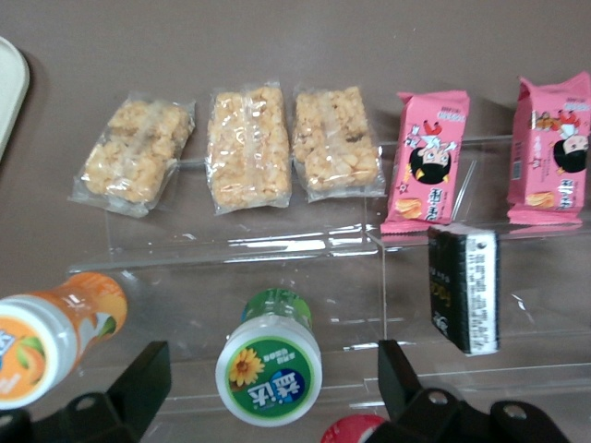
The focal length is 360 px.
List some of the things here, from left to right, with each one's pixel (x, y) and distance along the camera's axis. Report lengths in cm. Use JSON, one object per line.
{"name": "orange gum bottle", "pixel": [45, 334], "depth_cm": 17.6}
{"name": "white plastic object", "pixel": [56, 334], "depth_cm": 18.0}
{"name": "clear plastic display stand", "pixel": [187, 272], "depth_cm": 34.5}
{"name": "white plastic object", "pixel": [269, 411], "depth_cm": 18.3}
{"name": "pink snack package", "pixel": [421, 195], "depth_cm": 28.3}
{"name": "black small box", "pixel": [464, 269], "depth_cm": 21.0}
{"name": "pink snack package", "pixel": [549, 145], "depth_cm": 28.0}

